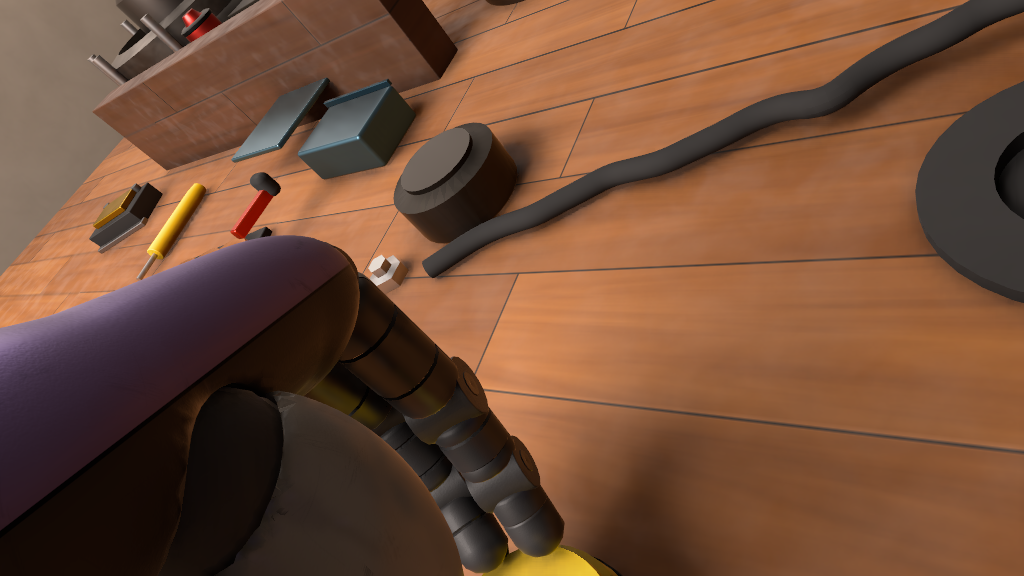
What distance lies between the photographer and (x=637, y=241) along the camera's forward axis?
0.436 m

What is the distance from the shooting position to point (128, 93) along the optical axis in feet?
3.706

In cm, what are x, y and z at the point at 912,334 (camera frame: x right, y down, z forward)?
(19.0, 2.2, 29.7)

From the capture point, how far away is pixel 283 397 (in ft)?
0.430

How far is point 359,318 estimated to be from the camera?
0.713 ft

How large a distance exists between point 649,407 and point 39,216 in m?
3.511

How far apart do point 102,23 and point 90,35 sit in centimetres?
9.4

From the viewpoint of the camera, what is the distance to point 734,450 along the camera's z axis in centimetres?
31.2

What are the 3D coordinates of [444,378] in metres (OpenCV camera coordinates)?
(-0.027, 0.036, 0.247)

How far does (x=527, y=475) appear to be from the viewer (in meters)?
0.268

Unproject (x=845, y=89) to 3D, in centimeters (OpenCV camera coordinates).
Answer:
(19.9, -11.8, 37.4)

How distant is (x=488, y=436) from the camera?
26.2cm

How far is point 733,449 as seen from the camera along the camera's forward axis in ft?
1.024

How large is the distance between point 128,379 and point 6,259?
356.3 cm

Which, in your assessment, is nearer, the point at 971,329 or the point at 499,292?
the point at 971,329

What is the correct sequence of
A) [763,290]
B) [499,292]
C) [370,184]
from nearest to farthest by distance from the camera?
[763,290], [499,292], [370,184]

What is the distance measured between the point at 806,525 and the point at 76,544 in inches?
10.86

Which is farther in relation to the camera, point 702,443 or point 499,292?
point 499,292

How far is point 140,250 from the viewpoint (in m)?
1.099

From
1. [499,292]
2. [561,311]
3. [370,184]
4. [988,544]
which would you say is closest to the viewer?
[988,544]

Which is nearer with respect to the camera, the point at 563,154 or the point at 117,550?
the point at 117,550

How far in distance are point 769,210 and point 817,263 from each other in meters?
0.054

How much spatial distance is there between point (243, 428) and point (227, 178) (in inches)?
41.89
